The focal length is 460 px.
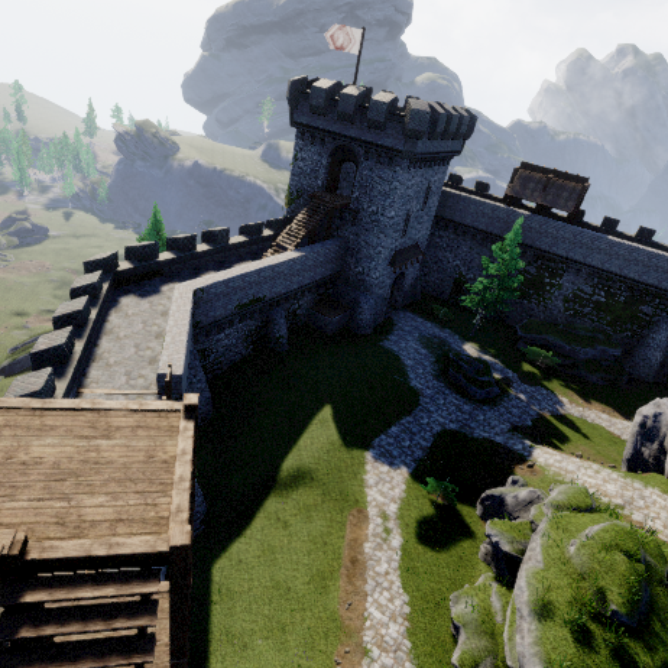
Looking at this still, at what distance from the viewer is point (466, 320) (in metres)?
45.5

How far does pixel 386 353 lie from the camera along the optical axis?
36556 millimetres

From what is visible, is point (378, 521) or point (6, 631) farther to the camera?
point (378, 521)

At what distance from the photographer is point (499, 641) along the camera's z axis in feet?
55.8

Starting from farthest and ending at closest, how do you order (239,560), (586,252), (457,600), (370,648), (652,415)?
(586,252), (652,415), (239,560), (457,600), (370,648)

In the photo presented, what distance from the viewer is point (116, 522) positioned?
6246mm

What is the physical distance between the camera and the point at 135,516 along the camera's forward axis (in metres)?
6.38

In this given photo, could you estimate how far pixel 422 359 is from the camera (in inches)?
1453

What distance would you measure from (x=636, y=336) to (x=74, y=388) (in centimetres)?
4429

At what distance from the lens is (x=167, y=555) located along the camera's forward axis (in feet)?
19.7

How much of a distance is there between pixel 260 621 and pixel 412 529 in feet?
26.3

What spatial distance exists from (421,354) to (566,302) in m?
16.8

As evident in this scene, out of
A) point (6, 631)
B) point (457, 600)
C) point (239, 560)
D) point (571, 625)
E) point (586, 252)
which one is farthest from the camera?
point (586, 252)

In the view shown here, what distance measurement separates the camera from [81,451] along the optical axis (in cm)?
722

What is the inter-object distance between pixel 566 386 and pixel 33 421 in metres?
38.3

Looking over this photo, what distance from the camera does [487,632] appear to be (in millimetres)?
17286

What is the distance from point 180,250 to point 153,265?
7.70ft

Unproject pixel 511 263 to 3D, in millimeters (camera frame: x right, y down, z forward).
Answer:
(14217, -5542, 37876)

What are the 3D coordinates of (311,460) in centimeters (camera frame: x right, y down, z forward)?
(-127, 717, 2568)

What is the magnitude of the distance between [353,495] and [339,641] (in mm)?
7401

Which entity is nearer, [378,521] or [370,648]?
[370,648]

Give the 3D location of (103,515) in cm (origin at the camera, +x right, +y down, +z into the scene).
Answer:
(-325, 256, 631)

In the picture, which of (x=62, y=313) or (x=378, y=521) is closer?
(x=62, y=313)
